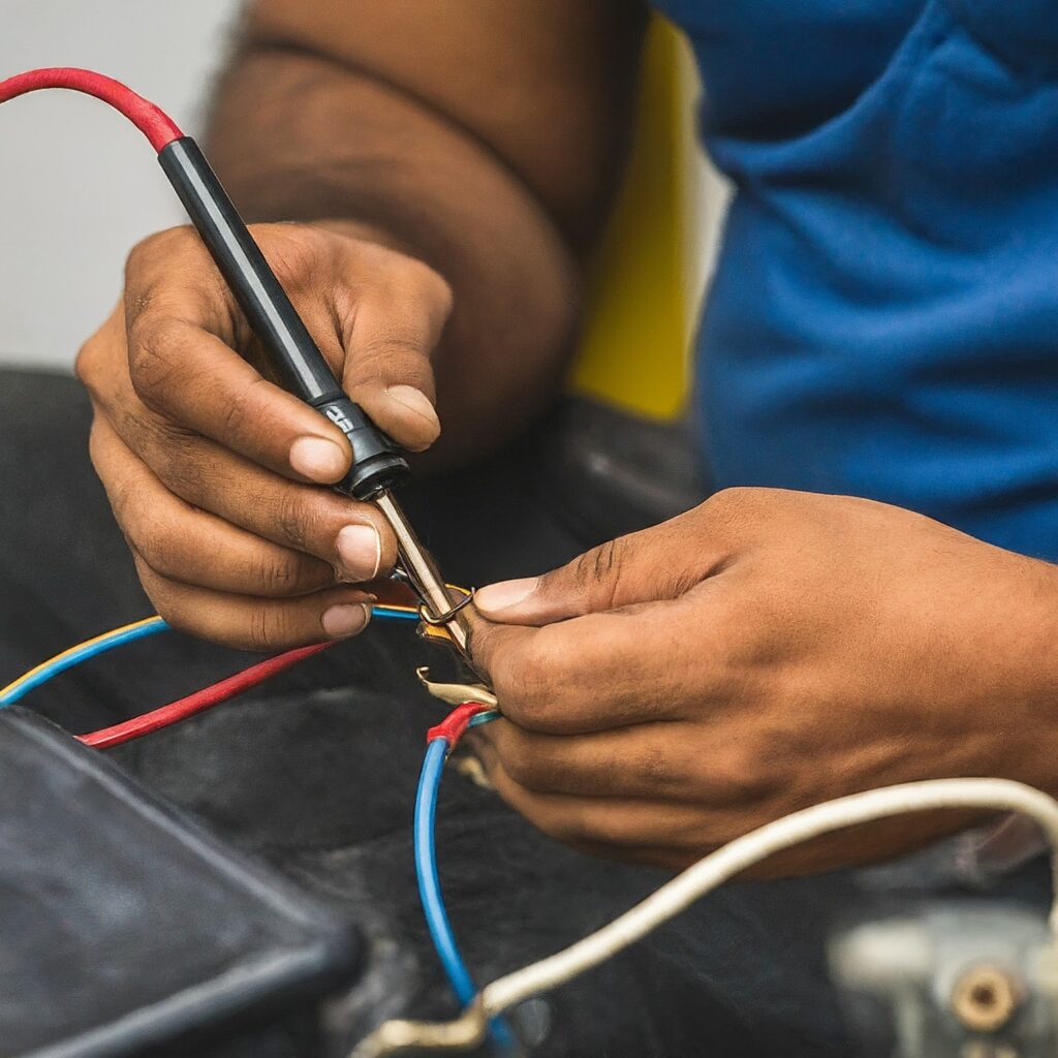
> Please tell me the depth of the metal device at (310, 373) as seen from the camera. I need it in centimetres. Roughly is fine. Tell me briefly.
Approximately 48 cm.
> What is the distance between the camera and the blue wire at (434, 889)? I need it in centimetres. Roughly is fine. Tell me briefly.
Roughly 40 cm.
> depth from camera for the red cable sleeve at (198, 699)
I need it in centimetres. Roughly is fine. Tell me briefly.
49 cm, roughly.
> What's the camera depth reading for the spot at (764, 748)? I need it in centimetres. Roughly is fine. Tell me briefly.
About 43 cm.
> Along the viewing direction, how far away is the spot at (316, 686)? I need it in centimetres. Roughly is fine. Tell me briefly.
Roughly 52 cm.
